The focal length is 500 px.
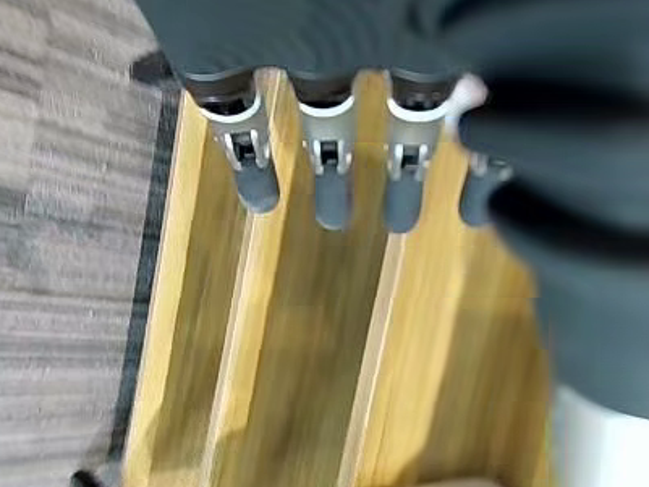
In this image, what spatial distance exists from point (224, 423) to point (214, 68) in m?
0.440

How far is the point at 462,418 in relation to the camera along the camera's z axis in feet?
1.406

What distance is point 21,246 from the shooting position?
2.044 ft

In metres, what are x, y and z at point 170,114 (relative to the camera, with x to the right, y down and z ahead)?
(-0.189, -0.160, 0.703)

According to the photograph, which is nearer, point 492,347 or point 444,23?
point 444,23

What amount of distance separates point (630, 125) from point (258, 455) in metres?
0.508

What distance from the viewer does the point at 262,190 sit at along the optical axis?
0.188 m

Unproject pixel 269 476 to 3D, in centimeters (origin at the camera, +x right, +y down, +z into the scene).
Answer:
(-5.6, 23.5, 50.0)

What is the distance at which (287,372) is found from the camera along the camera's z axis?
49.9 cm

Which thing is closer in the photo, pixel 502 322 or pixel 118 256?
pixel 502 322

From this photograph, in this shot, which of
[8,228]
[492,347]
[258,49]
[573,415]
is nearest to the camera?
[573,415]

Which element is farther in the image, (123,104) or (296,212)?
(123,104)

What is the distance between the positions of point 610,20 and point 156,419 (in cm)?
67.0

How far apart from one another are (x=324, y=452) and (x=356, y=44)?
511mm

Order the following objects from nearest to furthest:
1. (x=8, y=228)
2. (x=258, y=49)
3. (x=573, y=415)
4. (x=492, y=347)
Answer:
(x=573, y=415) < (x=258, y=49) < (x=492, y=347) < (x=8, y=228)

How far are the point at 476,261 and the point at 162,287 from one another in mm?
384

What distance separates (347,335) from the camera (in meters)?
0.519

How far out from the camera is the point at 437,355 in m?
0.394

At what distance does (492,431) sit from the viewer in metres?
0.466

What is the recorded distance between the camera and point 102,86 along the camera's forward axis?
654mm

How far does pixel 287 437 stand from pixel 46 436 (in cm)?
33.7

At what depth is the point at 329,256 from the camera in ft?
1.657

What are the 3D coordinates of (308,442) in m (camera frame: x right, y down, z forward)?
(-0.017, 0.208, 0.516)
